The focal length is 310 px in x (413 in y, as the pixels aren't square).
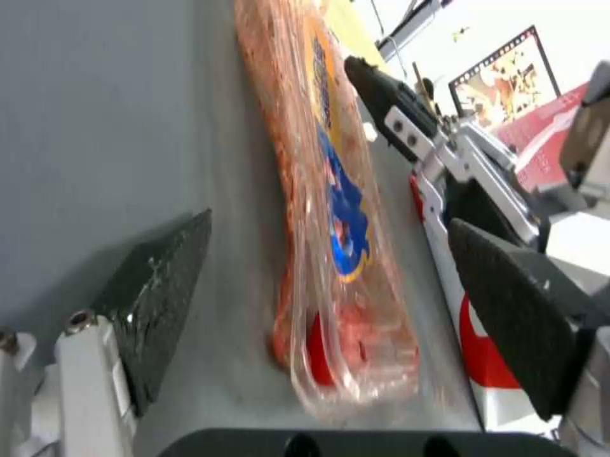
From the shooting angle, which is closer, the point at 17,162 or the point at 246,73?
the point at 17,162

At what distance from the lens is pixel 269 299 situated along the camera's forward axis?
151 mm

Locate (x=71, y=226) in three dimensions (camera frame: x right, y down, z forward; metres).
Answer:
(-0.070, -0.001, 0.092)

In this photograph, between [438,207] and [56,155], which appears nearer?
[56,155]

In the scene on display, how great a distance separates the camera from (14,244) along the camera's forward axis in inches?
3.15

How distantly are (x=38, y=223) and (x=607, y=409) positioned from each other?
0.478 feet

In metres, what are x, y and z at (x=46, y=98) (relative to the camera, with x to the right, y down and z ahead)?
(-0.082, -0.031, 0.097)

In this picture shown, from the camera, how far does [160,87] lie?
137mm

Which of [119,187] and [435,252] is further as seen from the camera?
[435,252]

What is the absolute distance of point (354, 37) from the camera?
0.538m

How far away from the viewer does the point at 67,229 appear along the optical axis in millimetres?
91

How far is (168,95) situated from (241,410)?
0.107 metres

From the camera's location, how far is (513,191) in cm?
14.7

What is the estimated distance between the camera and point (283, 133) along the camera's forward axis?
152mm

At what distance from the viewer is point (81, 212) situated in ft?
0.312

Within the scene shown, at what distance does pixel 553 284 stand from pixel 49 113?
0.504 ft

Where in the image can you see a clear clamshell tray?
(330, 209)

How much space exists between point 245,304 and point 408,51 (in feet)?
11.719
